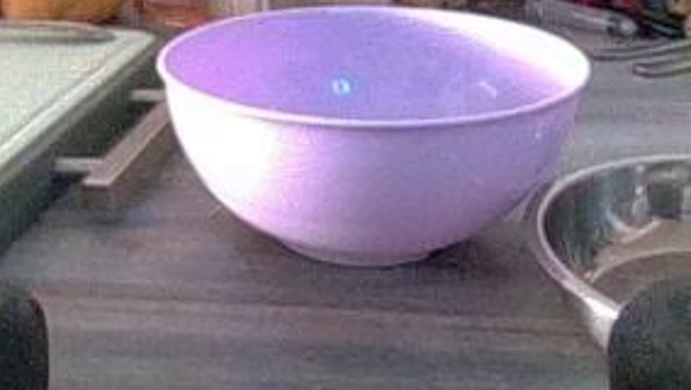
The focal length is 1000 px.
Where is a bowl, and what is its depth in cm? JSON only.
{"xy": [371, 127], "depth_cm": 26.5}
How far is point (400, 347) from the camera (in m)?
0.284
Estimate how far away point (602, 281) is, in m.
0.299
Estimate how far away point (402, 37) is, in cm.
38.1
